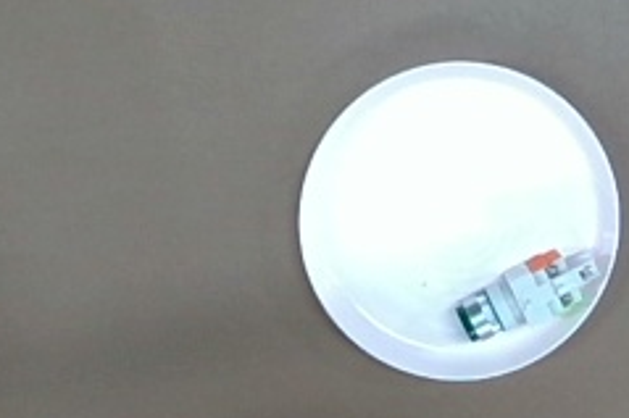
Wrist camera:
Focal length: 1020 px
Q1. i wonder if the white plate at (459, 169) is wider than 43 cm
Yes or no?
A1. no

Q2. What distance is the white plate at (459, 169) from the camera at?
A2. 59.5 cm

